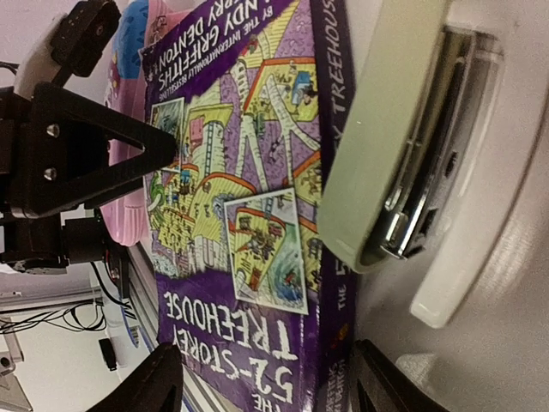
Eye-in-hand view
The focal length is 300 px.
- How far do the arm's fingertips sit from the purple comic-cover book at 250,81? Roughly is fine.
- Roughly 10cm
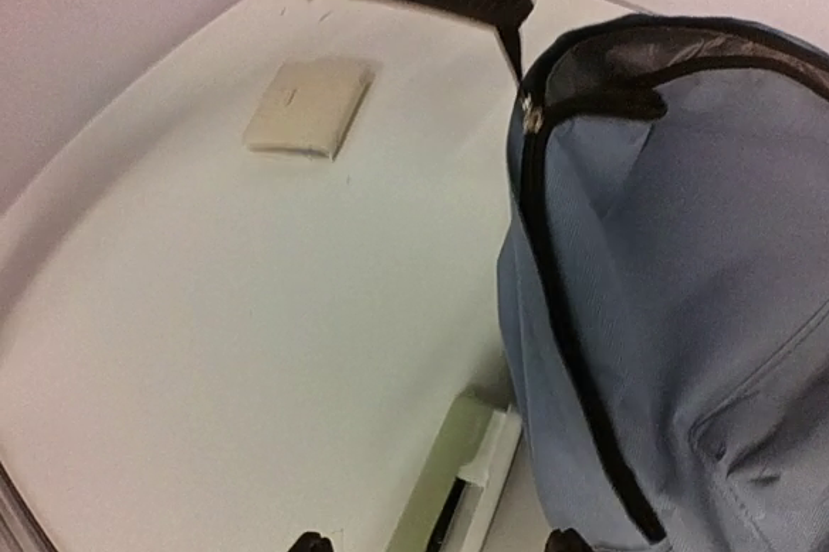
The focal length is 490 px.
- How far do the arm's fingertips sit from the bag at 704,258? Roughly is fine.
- Roughly 17cm
